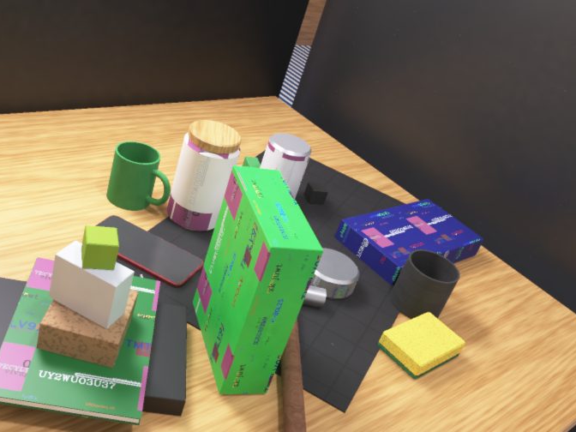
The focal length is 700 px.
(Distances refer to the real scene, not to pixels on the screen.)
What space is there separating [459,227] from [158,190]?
53.4 cm

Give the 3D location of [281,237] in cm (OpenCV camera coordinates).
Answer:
(-0.7, 2.1, 71.3)

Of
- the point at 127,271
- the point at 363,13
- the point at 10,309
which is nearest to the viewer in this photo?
the point at 127,271

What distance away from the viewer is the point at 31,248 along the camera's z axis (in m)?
0.92

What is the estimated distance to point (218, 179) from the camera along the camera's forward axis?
3.322 ft

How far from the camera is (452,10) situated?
1371 millimetres

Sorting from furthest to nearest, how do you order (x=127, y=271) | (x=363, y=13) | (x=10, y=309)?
1. (x=363, y=13)
2. (x=10, y=309)
3. (x=127, y=271)

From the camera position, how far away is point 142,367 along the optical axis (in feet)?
2.47

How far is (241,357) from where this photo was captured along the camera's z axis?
77.3 centimetres

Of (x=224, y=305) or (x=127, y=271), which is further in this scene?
(x=224, y=305)

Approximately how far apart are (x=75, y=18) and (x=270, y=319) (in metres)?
0.70

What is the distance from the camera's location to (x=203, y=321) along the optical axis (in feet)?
2.85

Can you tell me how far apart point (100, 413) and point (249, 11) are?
968 millimetres

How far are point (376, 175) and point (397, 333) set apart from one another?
53.8cm

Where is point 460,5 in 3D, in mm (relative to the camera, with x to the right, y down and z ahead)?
(333, -406, 1356)

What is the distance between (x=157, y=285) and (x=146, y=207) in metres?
0.23

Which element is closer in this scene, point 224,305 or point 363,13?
point 224,305

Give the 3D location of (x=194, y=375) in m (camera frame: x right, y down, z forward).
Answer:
(-0.110, 0.187, 0.814)

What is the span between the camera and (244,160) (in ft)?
4.14

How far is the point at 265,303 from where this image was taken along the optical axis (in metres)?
0.73

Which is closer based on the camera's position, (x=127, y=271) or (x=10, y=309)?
(x=127, y=271)

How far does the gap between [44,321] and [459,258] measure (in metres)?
0.74

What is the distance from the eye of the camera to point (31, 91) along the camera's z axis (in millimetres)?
1198
